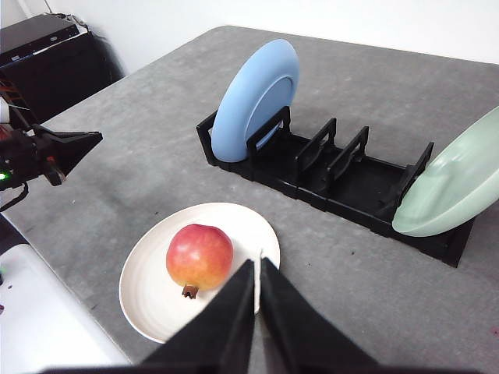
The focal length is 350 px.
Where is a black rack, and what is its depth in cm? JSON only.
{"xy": [344, 182], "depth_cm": 51.9}
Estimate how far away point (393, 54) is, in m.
0.78
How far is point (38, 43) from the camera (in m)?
1.49
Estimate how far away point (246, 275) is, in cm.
10.9
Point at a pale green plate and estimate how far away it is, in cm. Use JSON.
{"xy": [458, 185], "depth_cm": 43.2}
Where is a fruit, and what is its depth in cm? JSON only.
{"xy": [199, 253], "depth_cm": 39.3}
